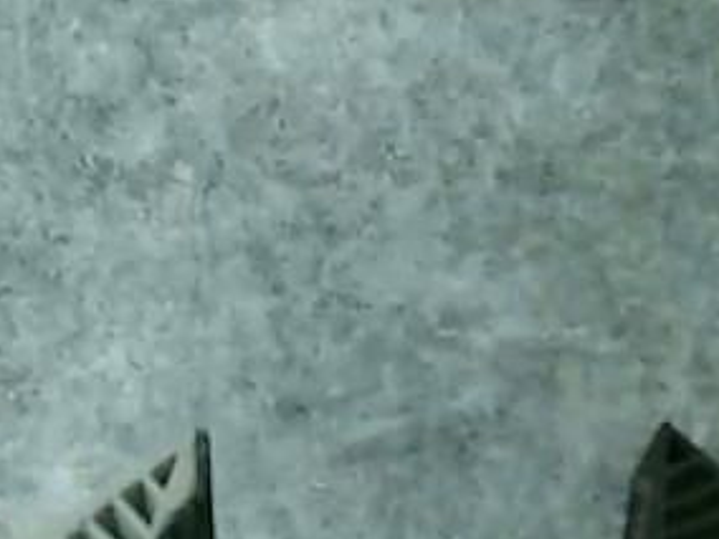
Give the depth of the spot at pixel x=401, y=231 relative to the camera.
I'd estimate 0.153 meters.
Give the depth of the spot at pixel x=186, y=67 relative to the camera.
I'd estimate 0.152 meters.
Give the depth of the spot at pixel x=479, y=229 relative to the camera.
I'd estimate 0.154 meters.
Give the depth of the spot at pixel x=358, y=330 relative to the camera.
I'd estimate 0.152 meters.
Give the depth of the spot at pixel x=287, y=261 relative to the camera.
I'd estimate 0.152 meters.
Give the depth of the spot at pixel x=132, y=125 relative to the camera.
I'd estimate 0.151 meters.
